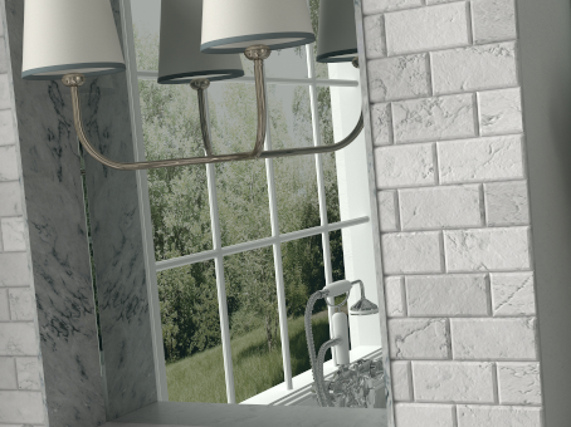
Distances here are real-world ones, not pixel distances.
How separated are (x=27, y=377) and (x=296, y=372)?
0.52m

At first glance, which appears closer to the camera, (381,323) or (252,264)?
(381,323)

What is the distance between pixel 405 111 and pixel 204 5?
1.16ft

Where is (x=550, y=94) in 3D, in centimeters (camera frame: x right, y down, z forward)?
(41, -19, 179)

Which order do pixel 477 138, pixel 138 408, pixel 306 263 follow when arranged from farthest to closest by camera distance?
pixel 138 408
pixel 306 263
pixel 477 138

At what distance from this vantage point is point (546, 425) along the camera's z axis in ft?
5.46

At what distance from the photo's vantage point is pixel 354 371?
1.98 metres

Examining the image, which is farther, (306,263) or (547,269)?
(306,263)

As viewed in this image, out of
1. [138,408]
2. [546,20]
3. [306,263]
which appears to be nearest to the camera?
[546,20]

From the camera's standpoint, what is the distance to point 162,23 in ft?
6.90

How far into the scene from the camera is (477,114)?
5.46 feet

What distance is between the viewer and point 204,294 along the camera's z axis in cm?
211

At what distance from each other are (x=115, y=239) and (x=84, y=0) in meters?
0.52

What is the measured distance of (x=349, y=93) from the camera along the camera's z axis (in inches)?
76.6

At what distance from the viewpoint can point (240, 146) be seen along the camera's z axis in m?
2.05

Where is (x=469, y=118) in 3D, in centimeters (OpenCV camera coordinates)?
(27, -14, 167)

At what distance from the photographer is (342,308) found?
1.98 meters

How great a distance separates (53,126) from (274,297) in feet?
1.79

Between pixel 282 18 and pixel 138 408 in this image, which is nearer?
pixel 282 18

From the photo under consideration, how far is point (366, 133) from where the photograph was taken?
174 cm

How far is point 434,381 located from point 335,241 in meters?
0.36

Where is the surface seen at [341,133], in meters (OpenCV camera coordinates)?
(0.10, -0.14, 1.96)

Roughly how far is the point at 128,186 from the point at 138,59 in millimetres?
246
